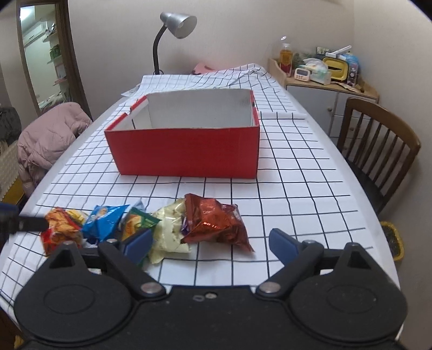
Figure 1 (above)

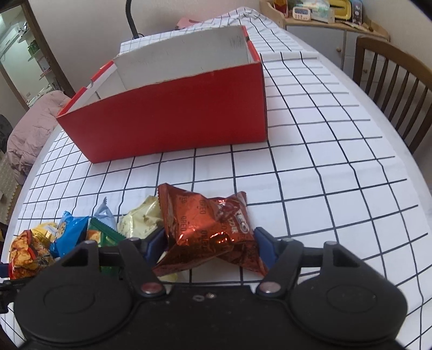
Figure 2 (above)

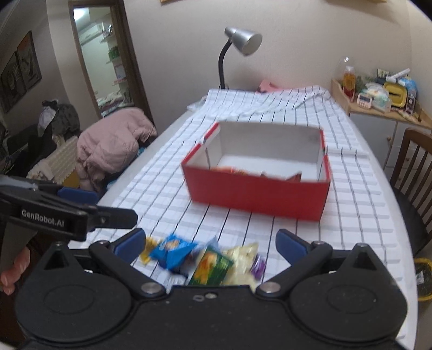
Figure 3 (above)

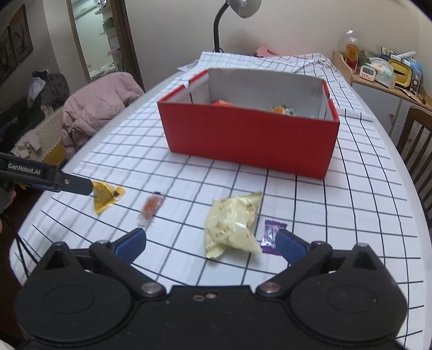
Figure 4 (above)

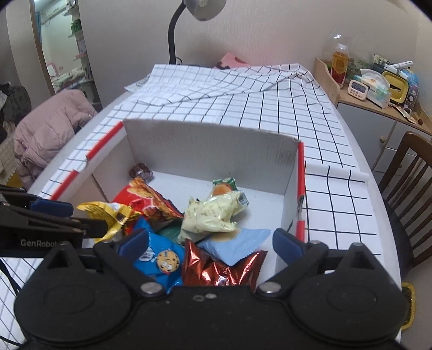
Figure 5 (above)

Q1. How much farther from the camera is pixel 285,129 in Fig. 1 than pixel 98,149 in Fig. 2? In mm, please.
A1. 232 mm

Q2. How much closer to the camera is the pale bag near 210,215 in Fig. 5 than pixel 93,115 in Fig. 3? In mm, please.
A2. 1715 mm

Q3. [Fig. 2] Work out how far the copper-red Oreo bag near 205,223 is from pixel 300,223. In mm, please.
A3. 106 mm

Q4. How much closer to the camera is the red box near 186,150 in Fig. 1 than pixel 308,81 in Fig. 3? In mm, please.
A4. 637 mm

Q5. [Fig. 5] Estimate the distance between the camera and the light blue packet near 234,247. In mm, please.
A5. 204 mm

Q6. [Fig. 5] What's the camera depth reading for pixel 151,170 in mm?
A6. 362 mm

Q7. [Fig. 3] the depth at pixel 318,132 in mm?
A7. 434 mm

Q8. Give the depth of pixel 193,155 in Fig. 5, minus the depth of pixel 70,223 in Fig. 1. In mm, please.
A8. 89 mm

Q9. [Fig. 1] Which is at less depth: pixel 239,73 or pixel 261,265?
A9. Pixel 261,265

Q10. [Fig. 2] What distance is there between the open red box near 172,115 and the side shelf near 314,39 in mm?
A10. 792 mm

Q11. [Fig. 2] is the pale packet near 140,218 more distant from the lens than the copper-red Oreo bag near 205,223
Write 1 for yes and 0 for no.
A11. 1

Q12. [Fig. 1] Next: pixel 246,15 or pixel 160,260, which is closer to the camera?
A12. Pixel 160,260

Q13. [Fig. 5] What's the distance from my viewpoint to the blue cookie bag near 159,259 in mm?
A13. 205 mm

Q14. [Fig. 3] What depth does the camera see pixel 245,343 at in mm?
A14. 36 mm

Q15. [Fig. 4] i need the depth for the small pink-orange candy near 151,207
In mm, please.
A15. 277 mm

